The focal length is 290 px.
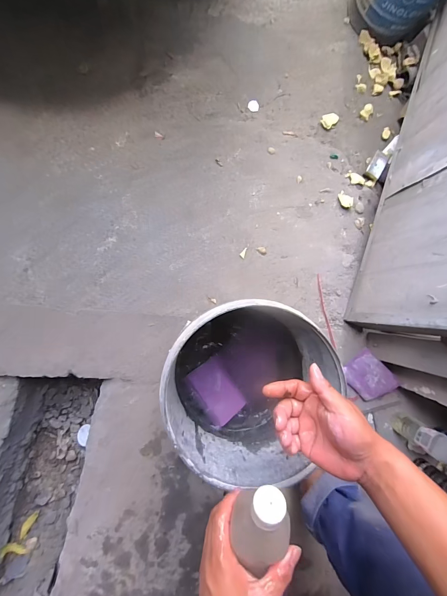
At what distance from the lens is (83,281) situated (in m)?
0.79

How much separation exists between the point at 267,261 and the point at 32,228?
2.218 feet

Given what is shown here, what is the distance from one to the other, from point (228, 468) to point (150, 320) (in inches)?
17.37

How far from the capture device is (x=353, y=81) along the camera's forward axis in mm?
1086

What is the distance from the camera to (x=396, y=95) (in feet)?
3.60

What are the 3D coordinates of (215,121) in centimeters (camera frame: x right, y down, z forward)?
(-2.8, -60.9, 99.6)

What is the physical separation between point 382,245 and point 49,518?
1.36 metres

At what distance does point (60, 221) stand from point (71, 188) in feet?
0.38

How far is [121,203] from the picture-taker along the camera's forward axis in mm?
861

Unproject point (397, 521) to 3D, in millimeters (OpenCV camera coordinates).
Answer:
(176, 227, 292)

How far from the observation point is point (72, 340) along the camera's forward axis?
0.77 m

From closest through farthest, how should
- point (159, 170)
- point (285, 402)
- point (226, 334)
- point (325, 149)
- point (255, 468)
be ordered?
point (285, 402), point (255, 468), point (226, 334), point (159, 170), point (325, 149)

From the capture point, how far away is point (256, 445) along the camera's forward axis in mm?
590

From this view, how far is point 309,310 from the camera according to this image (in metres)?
0.88

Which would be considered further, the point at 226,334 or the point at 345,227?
the point at 345,227

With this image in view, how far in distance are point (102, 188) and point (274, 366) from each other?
71.6 centimetres

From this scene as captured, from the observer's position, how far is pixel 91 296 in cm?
79.1

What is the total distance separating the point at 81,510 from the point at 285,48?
5.394ft

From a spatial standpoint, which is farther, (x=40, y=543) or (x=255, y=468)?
(x=40, y=543)

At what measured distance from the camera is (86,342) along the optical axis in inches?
30.57

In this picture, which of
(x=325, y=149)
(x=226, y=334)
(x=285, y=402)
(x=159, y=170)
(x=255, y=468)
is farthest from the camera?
(x=325, y=149)

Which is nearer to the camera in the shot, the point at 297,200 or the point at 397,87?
the point at 297,200

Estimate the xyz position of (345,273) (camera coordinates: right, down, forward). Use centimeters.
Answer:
(39.1, -7.7, 92.5)
